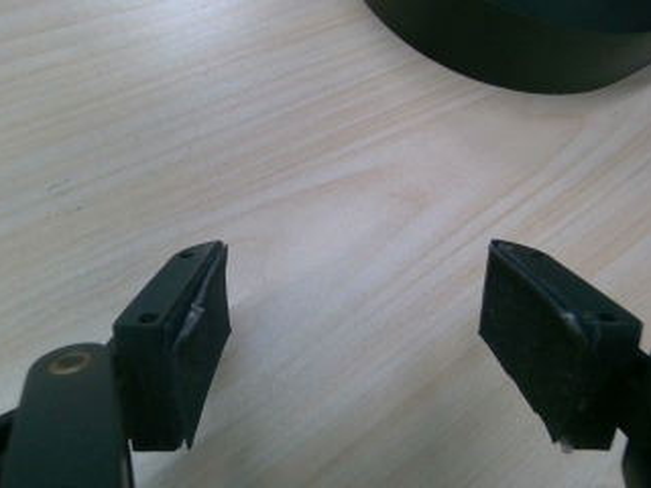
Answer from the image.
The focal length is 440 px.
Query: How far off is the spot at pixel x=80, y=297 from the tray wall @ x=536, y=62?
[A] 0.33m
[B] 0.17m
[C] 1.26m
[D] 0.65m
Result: [B]
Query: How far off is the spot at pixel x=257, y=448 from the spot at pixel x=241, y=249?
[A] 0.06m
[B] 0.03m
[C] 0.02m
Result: [A]
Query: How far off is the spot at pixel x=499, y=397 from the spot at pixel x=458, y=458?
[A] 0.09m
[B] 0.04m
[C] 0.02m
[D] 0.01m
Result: [C]
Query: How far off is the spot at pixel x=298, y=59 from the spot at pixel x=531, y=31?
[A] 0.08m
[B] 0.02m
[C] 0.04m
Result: [A]
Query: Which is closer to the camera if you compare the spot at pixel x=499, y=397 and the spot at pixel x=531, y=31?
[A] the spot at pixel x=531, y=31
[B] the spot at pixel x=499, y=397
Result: [B]
